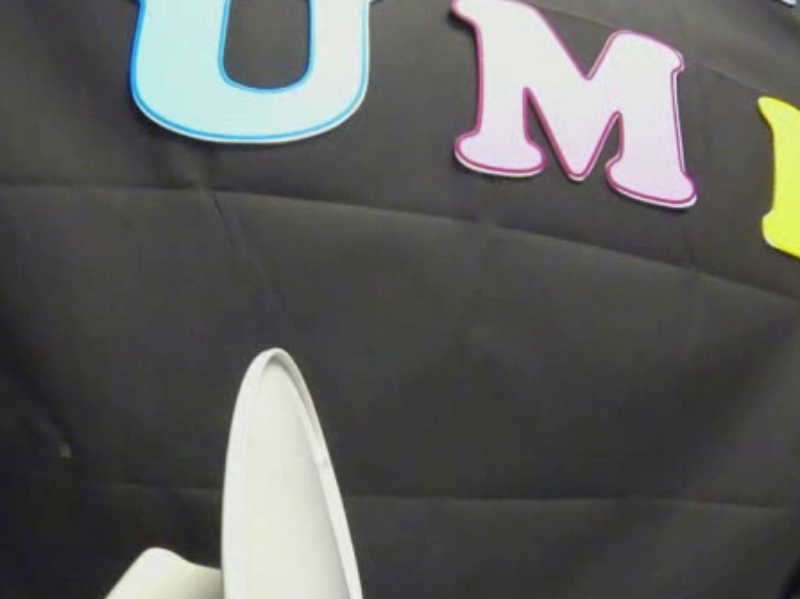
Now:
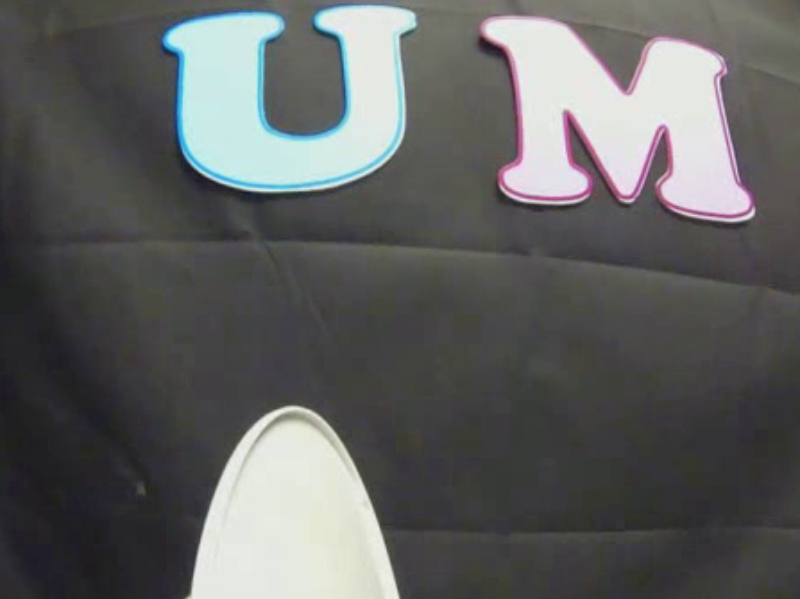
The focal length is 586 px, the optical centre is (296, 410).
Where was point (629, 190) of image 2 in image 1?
[579, 168]
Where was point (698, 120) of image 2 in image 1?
[652, 110]
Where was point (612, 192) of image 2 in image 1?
[564, 169]
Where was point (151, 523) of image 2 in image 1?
[76, 490]
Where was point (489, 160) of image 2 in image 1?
[447, 128]
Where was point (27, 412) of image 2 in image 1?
out of view
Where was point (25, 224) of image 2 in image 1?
out of view
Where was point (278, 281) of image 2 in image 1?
[221, 235]
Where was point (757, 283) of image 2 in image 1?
[693, 267]
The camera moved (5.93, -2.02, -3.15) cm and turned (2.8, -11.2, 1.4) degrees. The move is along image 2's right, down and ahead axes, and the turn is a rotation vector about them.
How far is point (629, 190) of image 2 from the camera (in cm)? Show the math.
In image 1: (579, 168)
Lens distortion: too large to triangulate
Depth: about 61.3 cm
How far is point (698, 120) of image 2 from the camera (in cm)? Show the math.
In image 1: (652, 110)
Lens distortion: too large to triangulate
Depth: about 56.2 cm
